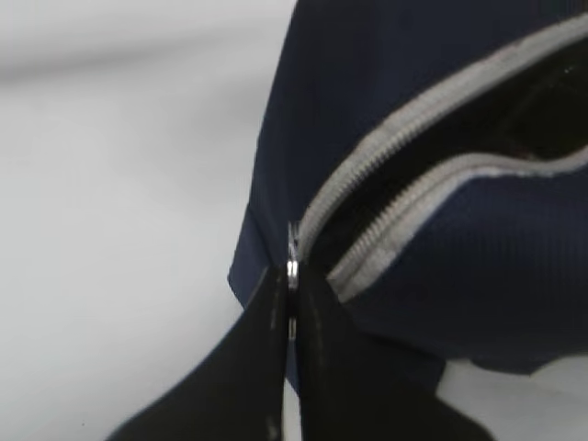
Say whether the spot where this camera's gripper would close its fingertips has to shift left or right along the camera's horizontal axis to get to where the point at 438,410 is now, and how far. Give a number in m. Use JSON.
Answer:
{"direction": "right", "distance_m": 0.020}

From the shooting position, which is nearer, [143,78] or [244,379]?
[244,379]

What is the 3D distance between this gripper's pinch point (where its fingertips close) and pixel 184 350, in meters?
0.146

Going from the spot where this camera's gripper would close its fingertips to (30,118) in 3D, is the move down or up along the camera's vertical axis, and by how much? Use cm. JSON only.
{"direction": "up", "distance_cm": 9.5}

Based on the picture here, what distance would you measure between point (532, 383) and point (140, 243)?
0.797ft

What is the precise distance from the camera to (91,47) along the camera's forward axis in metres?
0.465

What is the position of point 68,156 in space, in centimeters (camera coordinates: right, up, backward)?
(-17.4, 3.6, -34.7)

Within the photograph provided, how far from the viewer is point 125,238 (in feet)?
0.969

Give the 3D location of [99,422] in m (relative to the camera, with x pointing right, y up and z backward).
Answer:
(-0.093, -0.104, -0.216)

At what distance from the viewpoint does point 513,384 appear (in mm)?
242

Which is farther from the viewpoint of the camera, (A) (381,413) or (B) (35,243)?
(B) (35,243)

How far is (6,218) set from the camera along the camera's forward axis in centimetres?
30.0

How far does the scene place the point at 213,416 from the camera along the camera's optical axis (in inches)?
2.37

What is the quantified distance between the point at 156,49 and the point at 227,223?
0.260m

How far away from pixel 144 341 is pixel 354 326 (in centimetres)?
19.0

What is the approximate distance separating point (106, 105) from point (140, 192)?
11.9cm

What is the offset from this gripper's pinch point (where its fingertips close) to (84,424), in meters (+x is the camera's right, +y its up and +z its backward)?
(-0.099, -0.079, -0.093)

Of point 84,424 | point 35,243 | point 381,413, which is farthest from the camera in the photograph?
point 35,243

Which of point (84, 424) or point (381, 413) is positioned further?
point (84, 424)

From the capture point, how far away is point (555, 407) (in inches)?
9.24

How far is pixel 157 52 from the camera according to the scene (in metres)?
0.470

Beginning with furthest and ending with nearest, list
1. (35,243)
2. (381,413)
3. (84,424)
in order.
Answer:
1. (35,243)
2. (84,424)
3. (381,413)

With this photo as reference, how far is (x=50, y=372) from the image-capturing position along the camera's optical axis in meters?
0.231

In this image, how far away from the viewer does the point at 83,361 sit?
236 mm

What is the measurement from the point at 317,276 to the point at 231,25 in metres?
0.484

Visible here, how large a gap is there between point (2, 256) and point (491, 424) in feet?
0.959

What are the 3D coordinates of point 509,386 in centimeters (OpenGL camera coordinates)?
(11.3, -9.7, -24.1)
